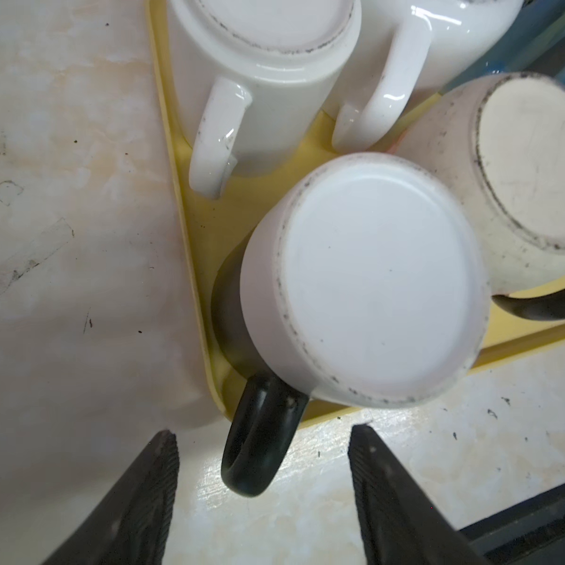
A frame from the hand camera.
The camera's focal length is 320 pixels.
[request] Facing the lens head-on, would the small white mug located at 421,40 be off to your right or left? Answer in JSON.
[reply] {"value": "left"}
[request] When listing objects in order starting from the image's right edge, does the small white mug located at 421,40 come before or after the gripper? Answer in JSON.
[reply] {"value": "before"}
